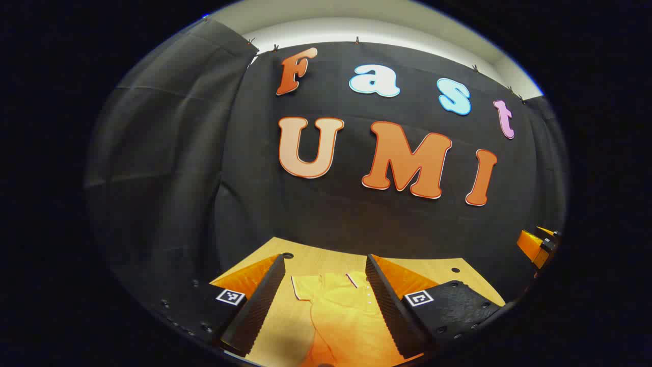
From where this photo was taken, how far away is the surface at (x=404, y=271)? around 10.6 cm
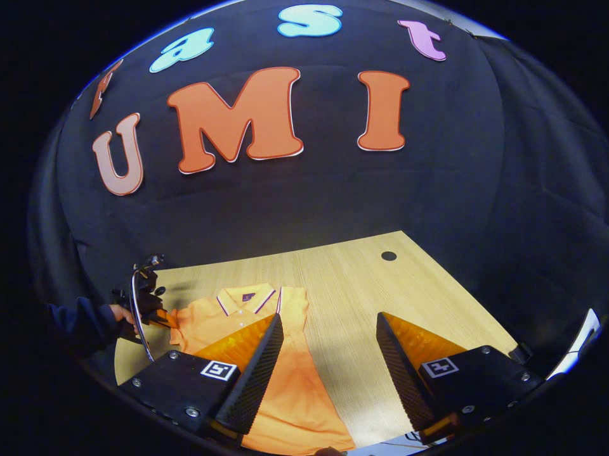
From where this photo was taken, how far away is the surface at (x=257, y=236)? around 67.2 cm
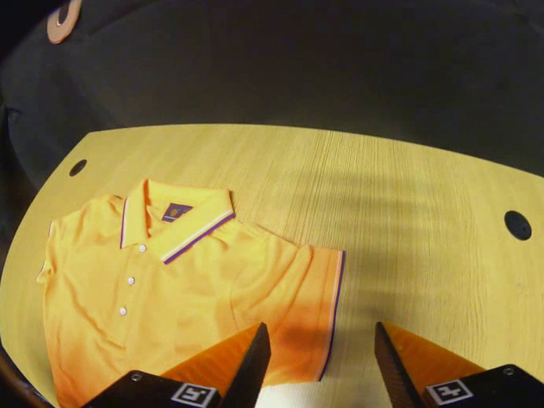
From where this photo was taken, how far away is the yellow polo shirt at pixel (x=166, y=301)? around 22.6 cm
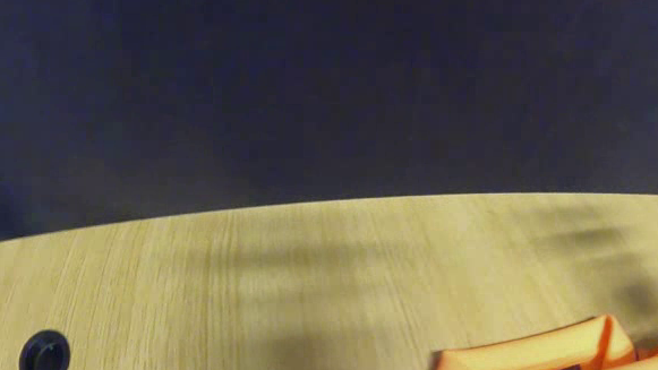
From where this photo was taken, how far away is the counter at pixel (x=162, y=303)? around 22.5 cm
